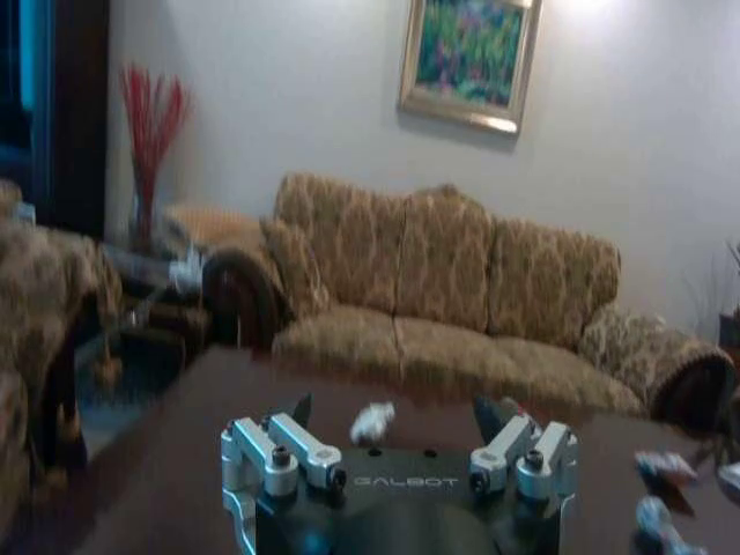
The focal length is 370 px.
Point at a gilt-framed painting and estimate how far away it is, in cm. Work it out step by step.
Position in the image: (468, 46)
Edges: (406, 51), (530, 67)
Size in pixels = √((530 − 406)² + (67 − 51)²) = 125 px
Real size ≈ 78.1 cm
Depth = focal length × real size / size in pixels = 370 × 78.1 / 125 = 231.2 cm
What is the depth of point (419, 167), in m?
2.404
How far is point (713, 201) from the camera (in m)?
2.436
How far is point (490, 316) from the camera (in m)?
2.130
